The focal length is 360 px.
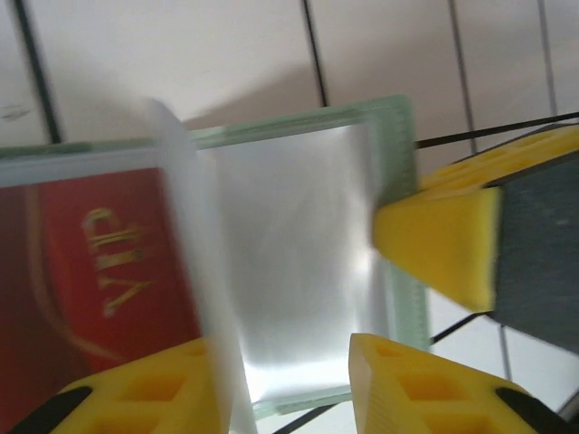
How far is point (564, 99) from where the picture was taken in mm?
258

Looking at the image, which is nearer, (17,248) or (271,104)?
(17,248)

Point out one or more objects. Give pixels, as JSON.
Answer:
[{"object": "red card", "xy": [90, 262]}]

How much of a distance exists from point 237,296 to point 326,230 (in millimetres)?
42

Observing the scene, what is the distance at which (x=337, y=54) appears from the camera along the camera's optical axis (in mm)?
155

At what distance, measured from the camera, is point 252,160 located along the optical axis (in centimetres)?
13.1

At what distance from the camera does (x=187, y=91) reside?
0.123 m

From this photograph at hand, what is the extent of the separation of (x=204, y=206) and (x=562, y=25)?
29.6 centimetres

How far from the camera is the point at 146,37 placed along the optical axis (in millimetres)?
116

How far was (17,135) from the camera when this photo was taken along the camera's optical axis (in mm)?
99

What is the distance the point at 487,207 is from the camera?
3.36 inches

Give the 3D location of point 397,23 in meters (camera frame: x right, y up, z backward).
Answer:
(0.054, 0.096, -0.174)

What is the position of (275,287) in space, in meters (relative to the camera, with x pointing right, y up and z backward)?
(-0.005, -0.026, -0.137)

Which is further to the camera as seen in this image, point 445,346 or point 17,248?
point 445,346

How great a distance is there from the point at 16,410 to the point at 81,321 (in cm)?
2.6

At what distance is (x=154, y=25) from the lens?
0.386 ft

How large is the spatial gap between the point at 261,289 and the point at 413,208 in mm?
63

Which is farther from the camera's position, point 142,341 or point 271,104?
point 271,104
